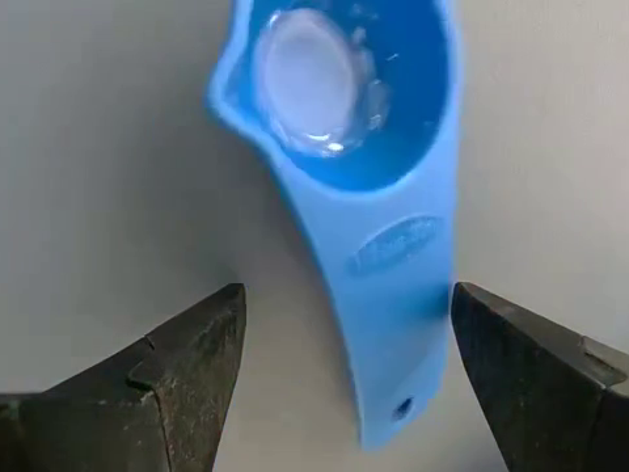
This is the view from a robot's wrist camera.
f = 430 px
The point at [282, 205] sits 12.2 cm from the camera.
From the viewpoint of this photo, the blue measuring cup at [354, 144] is 10.4 cm away.
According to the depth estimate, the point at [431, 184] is 9.9 cm from the camera.
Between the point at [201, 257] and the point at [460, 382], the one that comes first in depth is the point at [201, 257].
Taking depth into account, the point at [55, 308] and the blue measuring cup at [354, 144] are 9.4 cm apart.
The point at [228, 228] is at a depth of 12.1 cm.
